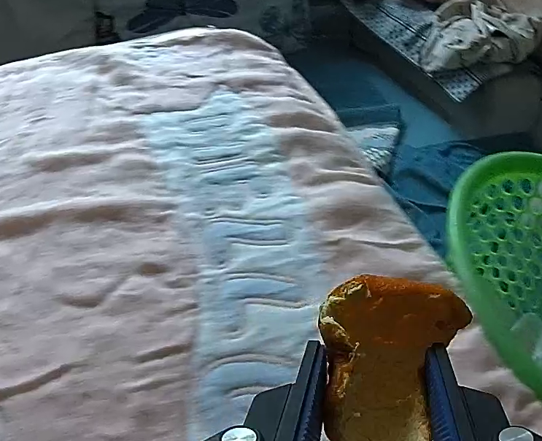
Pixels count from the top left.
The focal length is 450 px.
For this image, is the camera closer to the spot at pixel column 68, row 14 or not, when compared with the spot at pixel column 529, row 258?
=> No
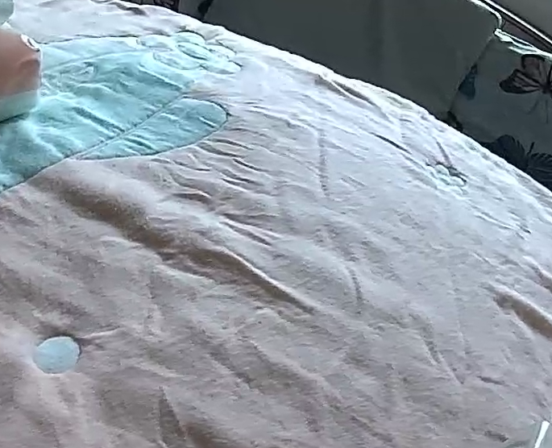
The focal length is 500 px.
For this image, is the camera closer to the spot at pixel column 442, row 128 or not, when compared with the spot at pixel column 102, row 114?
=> No
